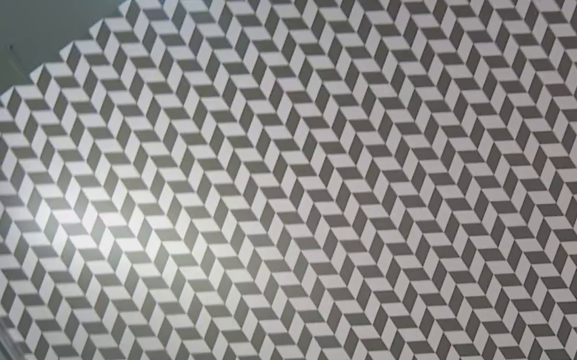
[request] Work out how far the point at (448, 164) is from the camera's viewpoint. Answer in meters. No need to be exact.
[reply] 0.63 m.
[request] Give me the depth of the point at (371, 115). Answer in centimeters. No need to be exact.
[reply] 67 cm.
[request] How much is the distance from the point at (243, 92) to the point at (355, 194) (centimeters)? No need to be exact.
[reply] 20 cm.
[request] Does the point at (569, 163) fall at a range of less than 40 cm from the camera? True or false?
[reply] False.
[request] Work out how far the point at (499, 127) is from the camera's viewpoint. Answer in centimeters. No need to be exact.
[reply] 62 cm.
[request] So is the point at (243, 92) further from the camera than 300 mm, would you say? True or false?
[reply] True.
